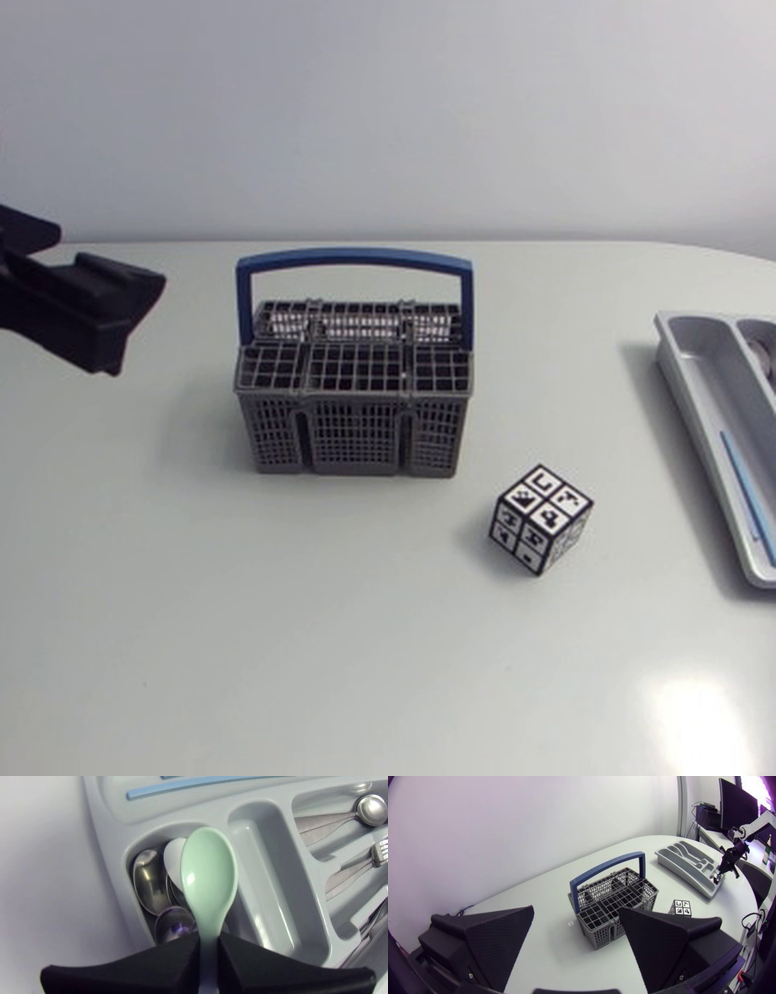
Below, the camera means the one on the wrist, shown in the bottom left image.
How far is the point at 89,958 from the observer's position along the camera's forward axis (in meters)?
0.143

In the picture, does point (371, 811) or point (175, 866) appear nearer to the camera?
point (175, 866)

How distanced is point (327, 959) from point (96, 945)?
165 millimetres

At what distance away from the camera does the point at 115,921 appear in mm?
151

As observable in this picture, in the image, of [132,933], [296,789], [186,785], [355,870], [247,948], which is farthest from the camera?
[355,870]

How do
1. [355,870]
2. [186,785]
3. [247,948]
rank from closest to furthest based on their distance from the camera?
1. [247,948]
2. [186,785]
3. [355,870]

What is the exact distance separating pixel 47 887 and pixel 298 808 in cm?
22.6

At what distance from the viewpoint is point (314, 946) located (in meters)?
0.151

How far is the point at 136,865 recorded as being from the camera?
0.134 metres

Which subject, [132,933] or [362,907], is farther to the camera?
[362,907]

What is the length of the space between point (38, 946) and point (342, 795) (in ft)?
1.103

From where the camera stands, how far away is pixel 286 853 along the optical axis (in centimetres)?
15.0

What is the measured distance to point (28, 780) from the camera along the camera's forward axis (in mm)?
142

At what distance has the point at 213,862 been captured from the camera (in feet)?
0.320

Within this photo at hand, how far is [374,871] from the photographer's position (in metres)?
0.222

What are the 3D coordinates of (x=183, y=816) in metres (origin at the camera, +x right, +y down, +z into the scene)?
(-0.007, -0.041, 0.131)

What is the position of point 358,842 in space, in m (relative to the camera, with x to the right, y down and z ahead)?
(0.173, -0.044, 0.192)

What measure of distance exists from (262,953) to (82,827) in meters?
0.150

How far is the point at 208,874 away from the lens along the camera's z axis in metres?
0.097

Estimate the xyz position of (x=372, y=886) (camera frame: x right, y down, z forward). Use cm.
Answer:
(21.0, 0.4, 20.9)

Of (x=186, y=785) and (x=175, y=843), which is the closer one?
(x=175, y=843)

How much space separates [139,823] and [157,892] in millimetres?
44

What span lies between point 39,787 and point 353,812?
13.35 inches
